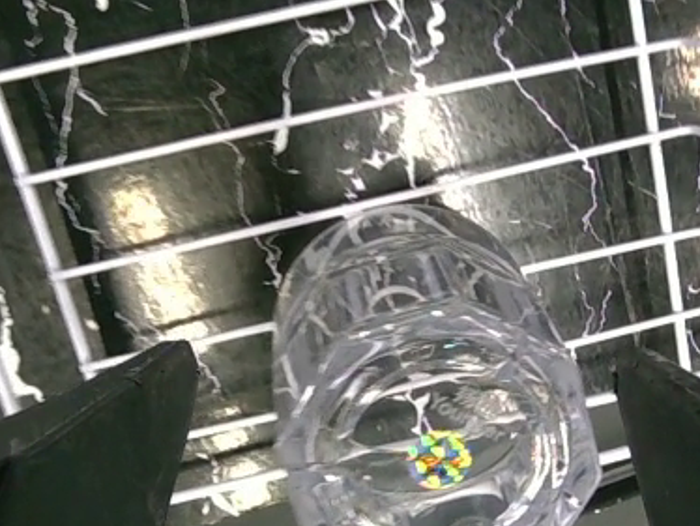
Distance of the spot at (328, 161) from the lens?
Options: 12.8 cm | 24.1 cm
24.1 cm
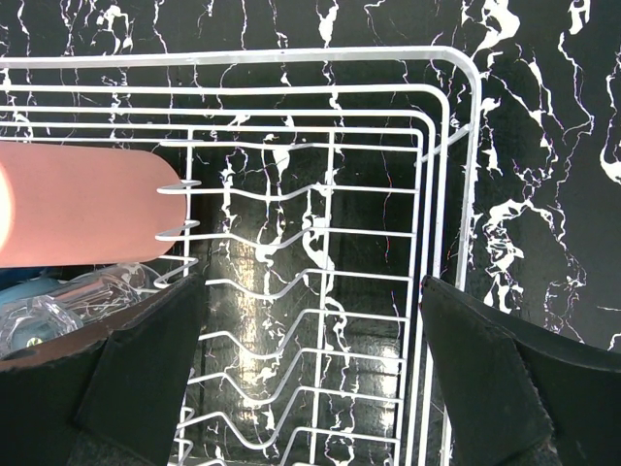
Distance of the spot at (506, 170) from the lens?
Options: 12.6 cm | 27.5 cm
27.5 cm
